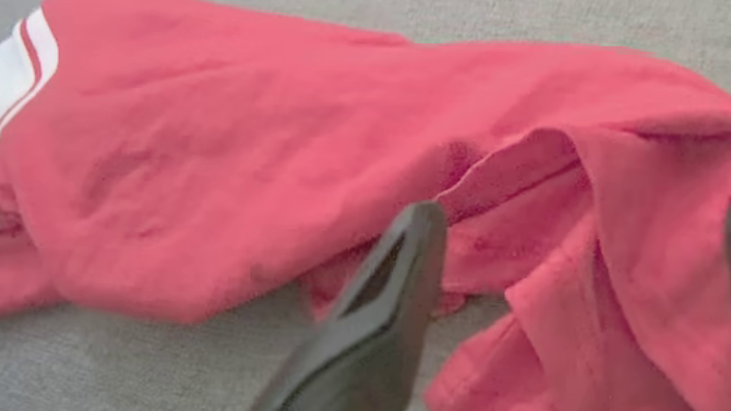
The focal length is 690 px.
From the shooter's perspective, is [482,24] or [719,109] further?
[482,24]

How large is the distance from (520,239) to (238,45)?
174mm

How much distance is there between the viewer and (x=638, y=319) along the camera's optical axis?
0.506 ft

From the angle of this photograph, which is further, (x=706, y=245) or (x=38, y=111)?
(x=38, y=111)

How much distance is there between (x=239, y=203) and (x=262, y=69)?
0.045m

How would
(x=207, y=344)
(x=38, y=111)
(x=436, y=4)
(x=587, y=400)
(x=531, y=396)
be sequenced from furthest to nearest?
1. (x=436, y=4)
2. (x=38, y=111)
3. (x=207, y=344)
4. (x=531, y=396)
5. (x=587, y=400)

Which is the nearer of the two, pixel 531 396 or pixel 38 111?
pixel 531 396

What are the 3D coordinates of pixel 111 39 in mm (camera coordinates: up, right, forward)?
(74, -108, 342)

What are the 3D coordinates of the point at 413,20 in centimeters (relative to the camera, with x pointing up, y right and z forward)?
(8.3, 2.0, 31.2)

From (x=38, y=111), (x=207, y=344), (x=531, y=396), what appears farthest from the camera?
(x=38, y=111)

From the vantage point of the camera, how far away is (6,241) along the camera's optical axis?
27.8cm

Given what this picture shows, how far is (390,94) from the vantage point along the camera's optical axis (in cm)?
20.8

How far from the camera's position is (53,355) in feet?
0.852

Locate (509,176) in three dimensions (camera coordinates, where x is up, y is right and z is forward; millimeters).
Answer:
(7, 36, 174)

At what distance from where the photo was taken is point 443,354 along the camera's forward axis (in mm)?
205

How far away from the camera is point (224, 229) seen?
22.0cm

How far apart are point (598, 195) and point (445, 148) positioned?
46 mm

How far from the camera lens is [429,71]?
208 millimetres

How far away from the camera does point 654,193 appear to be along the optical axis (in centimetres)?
16.0

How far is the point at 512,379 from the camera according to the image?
0.583 feet

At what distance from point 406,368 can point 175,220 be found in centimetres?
15.2

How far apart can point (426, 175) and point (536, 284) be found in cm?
4.8

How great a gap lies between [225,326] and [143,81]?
8.9cm
